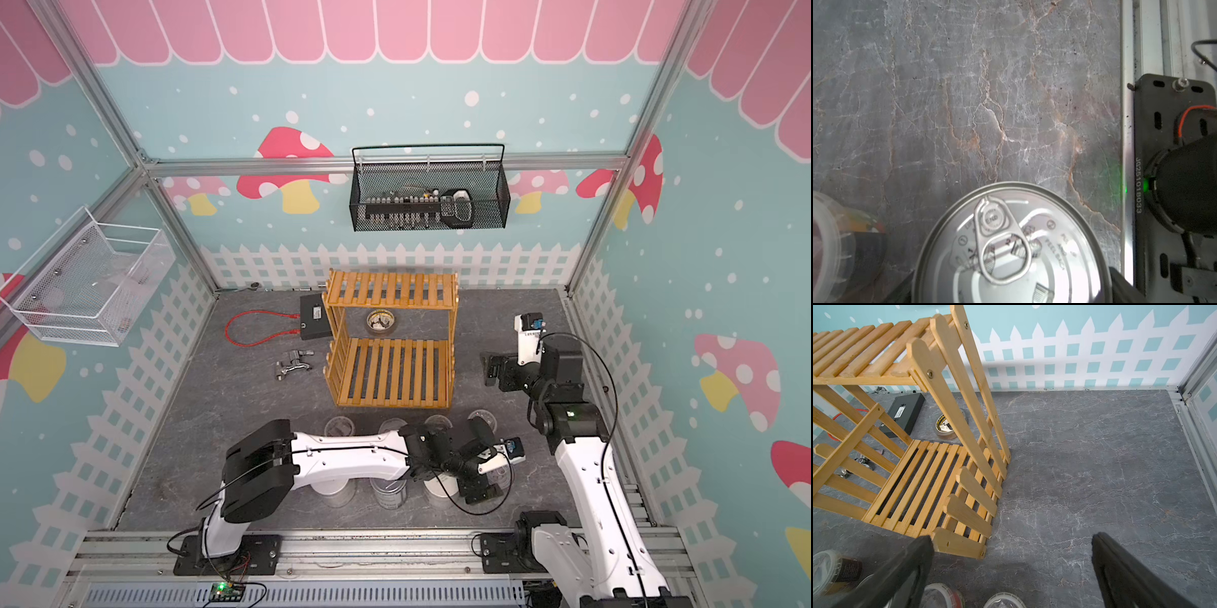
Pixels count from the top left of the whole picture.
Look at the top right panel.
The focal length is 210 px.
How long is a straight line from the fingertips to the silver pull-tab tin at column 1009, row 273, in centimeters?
It measures 2.4 centimeters.

